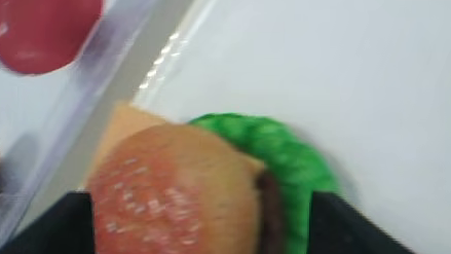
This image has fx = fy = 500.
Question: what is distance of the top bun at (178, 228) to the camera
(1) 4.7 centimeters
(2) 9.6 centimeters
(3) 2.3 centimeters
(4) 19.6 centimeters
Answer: 4

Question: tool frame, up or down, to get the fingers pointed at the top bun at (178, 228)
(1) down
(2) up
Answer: 1

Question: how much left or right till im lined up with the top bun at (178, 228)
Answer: 0.8 centimeters left.

